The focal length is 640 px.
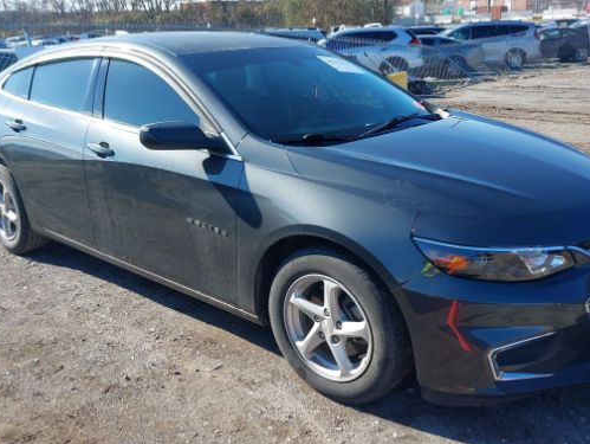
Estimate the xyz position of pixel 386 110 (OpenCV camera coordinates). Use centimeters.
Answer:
(57, -70, 398)

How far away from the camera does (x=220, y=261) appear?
11.3 ft

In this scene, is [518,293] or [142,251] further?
[142,251]

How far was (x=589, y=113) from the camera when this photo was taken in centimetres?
1197

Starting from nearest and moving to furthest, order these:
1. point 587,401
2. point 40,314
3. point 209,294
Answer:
point 587,401 < point 209,294 < point 40,314

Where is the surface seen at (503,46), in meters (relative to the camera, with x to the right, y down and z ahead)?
(7.04, -5.92, 21.34)

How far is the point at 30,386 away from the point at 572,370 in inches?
107

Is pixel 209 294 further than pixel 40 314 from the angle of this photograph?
No

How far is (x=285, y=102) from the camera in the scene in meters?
3.73

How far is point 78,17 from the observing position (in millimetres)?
44602

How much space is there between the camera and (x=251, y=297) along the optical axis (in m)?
3.39

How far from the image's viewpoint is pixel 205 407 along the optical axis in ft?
10.5

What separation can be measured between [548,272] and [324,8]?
5760 cm

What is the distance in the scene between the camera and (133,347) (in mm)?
3812

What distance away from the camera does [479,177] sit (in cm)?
298

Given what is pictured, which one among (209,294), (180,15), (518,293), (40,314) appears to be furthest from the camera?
(180,15)

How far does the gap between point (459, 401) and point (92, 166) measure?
2.63 m

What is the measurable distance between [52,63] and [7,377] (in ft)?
7.62

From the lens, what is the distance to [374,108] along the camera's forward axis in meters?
3.97

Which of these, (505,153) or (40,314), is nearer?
(505,153)

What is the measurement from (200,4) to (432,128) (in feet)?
209

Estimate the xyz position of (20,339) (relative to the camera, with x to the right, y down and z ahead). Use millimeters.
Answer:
(-1684, 718, 3972)

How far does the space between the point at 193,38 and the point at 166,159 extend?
1043 millimetres
